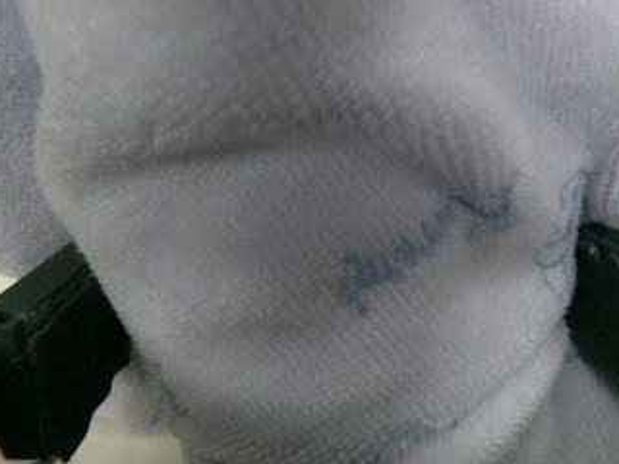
Question: In this picture, how far from the camera is the spot at <482, 437>, in mm?
Answer: 76 mm

Question: please estimate depth for the white terry-cloth towel located at <324, 232>
Give it in mm.
Answer: 63 mm

Question: What's the camera depth reading for the spot at <281, 188>, in mm?
Answer: 62 mm

Question: Distance between the spot at <196, 254> and the white terry-cloth towel located at <324, 232> please
Give it in mm.
Answer: 20 mm

Question: From where this photo was taken, how far away is the spot at <248, 414>, in mm?
Answer: 72 mm

Question: Say whether the spot at <314, 325> is located less than 40 mm from the camera that shot this.
Answer: nope

Question: The spot at <264, 294> is how far from the camera, in mm?
Answer: 66 mm

Question: Could you tell me how far apart the spot at <482, 437> and the spot at <540, 188> really are, in mm?
Answer: 45 mm

